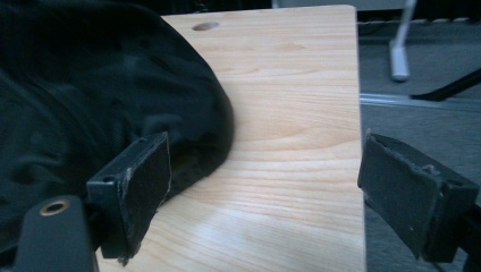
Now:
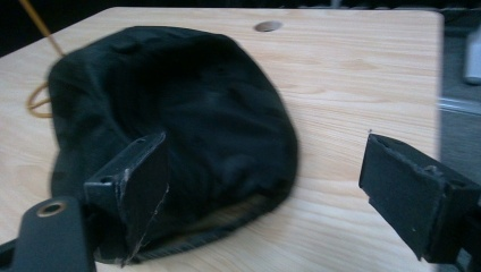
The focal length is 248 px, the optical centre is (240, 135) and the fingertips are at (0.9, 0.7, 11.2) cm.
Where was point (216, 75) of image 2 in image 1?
[138, 46]
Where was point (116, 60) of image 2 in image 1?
[4, 9]
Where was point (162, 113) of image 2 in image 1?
[74, 77]
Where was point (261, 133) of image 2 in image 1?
[190, 96]
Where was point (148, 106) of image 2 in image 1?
[54, 67]
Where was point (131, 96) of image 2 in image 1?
[29, 53]
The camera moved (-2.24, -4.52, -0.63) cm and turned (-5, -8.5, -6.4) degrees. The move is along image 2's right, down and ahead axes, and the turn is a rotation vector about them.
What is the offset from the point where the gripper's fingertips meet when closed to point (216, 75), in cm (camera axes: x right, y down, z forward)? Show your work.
Same point in image 1: (138, 46)
Lens distortion: small
Corrected for the turn = (138, 46) rotated by (5, 8.5, 6.4) degrees = (187, 17)
Shift in y = 17 - 75 = -58 px
Pixels from centre = 17 - 135 = -118 px
Depth = (focal length × move down - pixels from centre × move ahead) / shift = (248 × (-4.52) - (-118) × (-0.63)) / (-58) = (-1120.96 - 74.34) / (-58) = -1195.3 / (-58) = 20.6 cm
Right of the camera = (x - centre x) × depth / focal length = (216 - 240) × 20.6 / 248 = -2.0 cm
Down from the camera = (y - centre y) × depth / focal length = (75 - 135) × 20.6 / 248 = -5.0 cm
From the fingertips = (right, down, depth) - fingertips = (-2.0, -5.0, 20.6) - (0.9, 0.7, 11.2) = (-2.9, -5.7, 9.4) cm
Between the fingers? no
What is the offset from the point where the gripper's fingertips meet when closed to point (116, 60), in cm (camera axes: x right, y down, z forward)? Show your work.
Same point in image 1: (4, 9)
Lens distortion: small
Corrected for the turn = (4, 9) rotated by (5, 8.5, 6.4) degrees = (71, -25)
Shift in y = -25 - 60 = -85 px
Pixels from centre = -25 - 135 = -160 px
Depth = (focal length × move down - pixels from centre × move ahead) / shift = (248 × (-4.52) - (-160) × (-0.63)) / (-85) = (-1120.96 - 100.8) / (-85) = -1221.76 / (-85) = 14.4 cm
Right of the camera = (x - centre x) × depth / focal length = (116 - 240) × 14.4 / 248 = -7.2 cm
Down from the camera = (y - centre y) × depth / focal length = (60 - 135) × 14.4 / 248 = -4.4 cm
From the fingertips = (right, down, depth) - fingertips = (-7.2, -4.4, 14.4) - (0.9, 0.7, 11.2) = (-8.1, -5.1, 3.2) cm
Between the fingers? no
